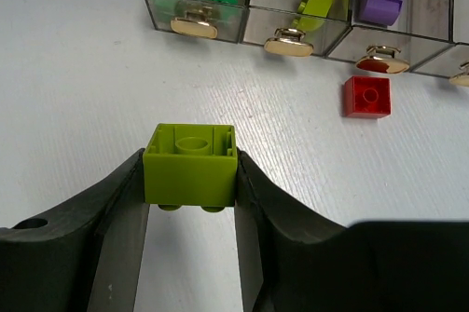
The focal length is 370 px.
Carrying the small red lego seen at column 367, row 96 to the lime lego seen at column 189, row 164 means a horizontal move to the left in the frame.
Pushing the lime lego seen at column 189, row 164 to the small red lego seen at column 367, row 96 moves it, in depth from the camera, farther
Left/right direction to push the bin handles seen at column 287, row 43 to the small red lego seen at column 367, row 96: right.
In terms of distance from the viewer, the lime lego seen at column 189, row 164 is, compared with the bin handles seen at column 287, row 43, closer.
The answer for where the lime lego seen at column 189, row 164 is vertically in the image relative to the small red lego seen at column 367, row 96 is down.
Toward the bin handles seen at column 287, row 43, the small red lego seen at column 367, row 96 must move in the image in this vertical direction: up.
